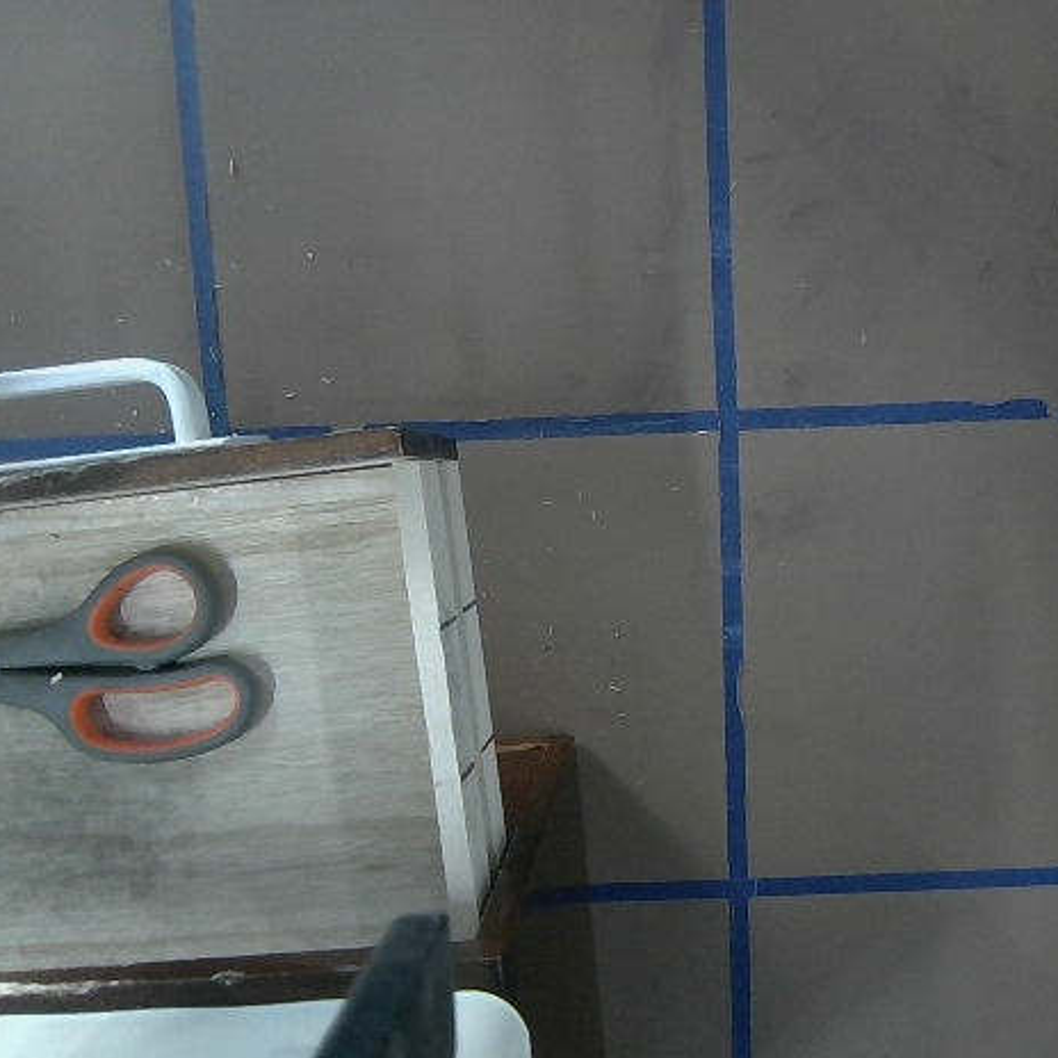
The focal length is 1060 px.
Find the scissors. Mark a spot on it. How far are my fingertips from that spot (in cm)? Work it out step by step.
Where the fingertips would meet: at (767, 932), depth: about 16.0 cm
Scissors: at (94, 671), depth: about 39.4 cm
Forward = object depth - fingertip depth = 39.4 - 16.0 = 23.4 cm
Right of the fingertips: about -23.3 cm
Down from the fingertips: about -1.3 cm
Total distance = sqrt(forward^2 + right^2 + down^2) = sqrt(23.4^2 + (-23.3)^2 + (-1.3)^2) = 33.0 cm
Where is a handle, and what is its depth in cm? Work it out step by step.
Location: (178, 712)
Edge pixels: (116, 673), (121, 759)
Span in pixels = sqrt((121 - 116)^2 + (759 - 673)^2) = 86 px
Real span: about 3.2 cm
Distance from the camera = focal length * real span / span in pixels = 1060 * 3.2 / 86 = 39.4 cm
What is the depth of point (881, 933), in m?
0.548
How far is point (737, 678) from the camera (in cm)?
52.8
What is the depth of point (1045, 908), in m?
0.546
